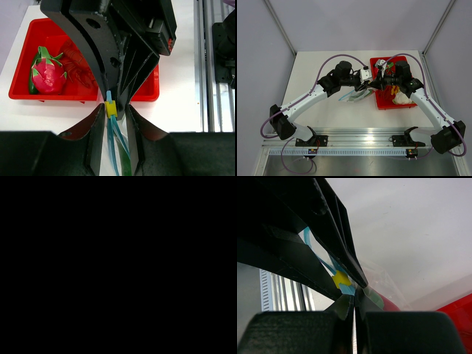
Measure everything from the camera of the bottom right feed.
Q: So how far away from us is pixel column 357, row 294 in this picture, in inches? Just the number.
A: 4
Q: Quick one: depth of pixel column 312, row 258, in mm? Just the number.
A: 127
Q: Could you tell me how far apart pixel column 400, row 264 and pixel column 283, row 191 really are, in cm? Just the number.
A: 39
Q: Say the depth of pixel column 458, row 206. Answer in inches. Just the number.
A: 18
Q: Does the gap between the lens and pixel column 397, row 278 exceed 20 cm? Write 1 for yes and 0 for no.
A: 1
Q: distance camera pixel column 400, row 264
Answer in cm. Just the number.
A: 42
